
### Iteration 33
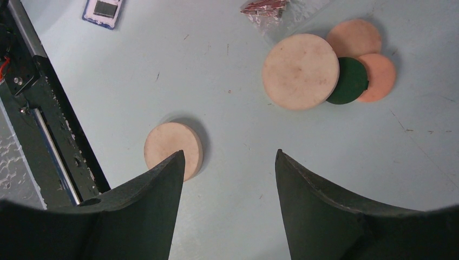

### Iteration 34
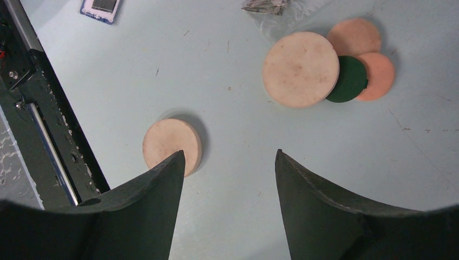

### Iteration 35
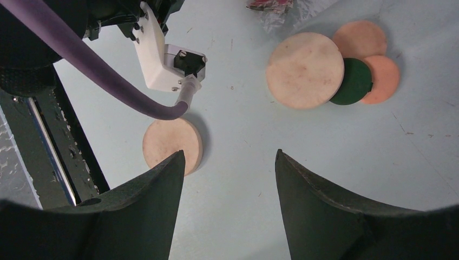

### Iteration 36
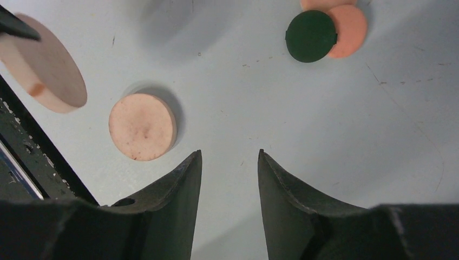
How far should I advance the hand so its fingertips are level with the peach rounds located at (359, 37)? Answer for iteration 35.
Around 16.2 cm.
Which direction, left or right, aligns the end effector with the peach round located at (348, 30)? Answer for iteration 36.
Right.
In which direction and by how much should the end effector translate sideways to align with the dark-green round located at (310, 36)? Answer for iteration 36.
Right: 8.7 cm.
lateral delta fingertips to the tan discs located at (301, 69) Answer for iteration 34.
Right: 8.2 cm.
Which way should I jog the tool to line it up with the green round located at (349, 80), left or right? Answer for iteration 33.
Right.
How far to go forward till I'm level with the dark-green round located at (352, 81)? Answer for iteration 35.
Around 12.0 cm.
